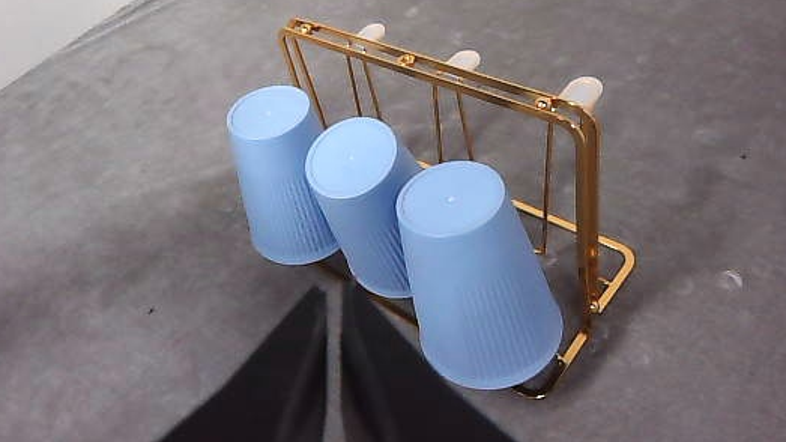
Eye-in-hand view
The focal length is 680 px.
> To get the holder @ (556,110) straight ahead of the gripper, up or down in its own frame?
Down.
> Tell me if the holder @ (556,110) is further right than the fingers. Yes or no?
Yes.
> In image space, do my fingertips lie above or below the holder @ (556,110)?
Below.
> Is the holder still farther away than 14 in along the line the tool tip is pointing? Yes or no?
No.
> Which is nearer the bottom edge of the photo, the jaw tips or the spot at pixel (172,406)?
The spot at pixel (172,406).
